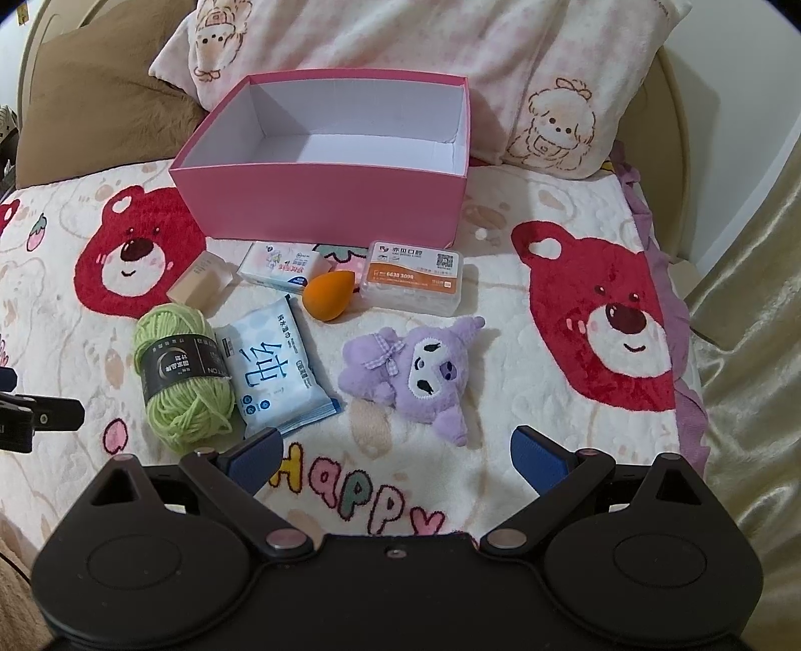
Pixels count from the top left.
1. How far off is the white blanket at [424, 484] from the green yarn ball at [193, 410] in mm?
181
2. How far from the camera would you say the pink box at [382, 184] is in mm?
289
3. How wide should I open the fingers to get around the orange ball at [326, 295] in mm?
45
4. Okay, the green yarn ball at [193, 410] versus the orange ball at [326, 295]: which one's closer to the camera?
green yarn ball
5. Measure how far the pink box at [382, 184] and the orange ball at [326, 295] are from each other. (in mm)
107
